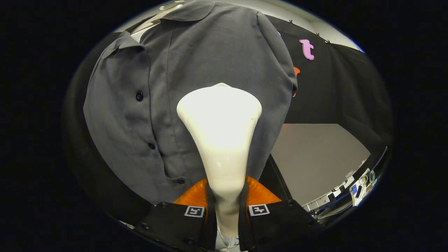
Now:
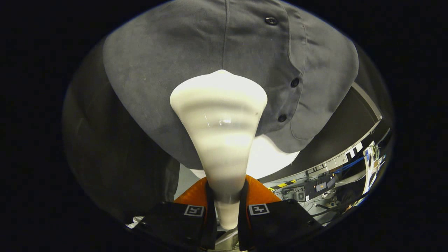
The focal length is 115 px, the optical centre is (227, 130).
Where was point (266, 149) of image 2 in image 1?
hidden
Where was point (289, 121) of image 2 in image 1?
hidden
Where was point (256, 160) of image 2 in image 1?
hidden
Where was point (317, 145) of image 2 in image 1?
hidden
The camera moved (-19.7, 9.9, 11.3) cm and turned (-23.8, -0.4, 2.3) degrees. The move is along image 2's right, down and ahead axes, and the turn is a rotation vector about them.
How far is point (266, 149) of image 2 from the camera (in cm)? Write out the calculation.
Same point in image 1: hidden, so can't triangulate
Depth ~ 24.2 cm
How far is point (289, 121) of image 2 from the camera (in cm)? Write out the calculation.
Same point in image 1: hidden, so can't triangulate
Depth ~ 17.7 cm
